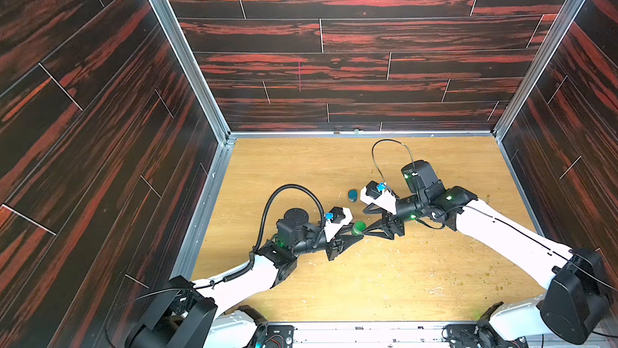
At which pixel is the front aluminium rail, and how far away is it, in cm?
(319, 347), 74.9 cm
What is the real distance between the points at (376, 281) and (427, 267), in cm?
16.3
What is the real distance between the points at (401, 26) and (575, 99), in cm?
55.2
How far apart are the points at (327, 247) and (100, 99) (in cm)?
62.1
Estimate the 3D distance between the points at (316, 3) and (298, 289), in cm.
83.5
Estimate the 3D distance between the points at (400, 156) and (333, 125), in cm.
31.6
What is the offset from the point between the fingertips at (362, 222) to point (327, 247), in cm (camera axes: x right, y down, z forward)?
-8.9, 5.5, -3.5
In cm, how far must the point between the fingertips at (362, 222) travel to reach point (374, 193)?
14.0
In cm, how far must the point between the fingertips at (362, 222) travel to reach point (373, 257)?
20.3
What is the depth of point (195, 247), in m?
0.939
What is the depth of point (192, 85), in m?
1.023
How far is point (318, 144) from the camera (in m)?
1.201
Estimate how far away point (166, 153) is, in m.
0.880
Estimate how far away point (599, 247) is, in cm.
76.6
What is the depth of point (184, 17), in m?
0.872
